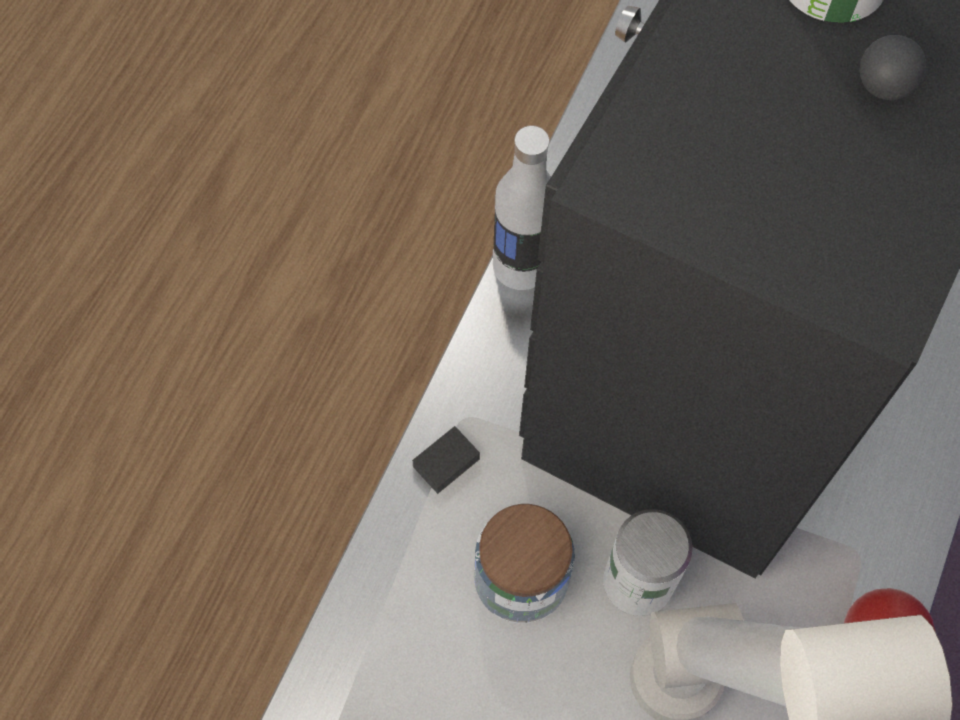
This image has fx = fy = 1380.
The distance from the camera to pixel <951, 231> comes out to 89.3 centimetres.
The range from the camera to the ball at <893, 67> is 89.9 centimetres.
Measured from the camera, the block at <446, 459> is 131.8 centimetres away.
Between the can at <647, 562> and pixel <26, 633>, the nearer to the camera turns out to be the can at <647, 562>.
The distance from the jar at <523, 563> to the block at <446, 459> is 16.5 centimetres.
Measured from the camera, the jar at <523, 563> is 119.3 centimetres away.
The actual distance between pixel <951, 231> and the ball at <893, 67> is close to 11.4 centimetres.
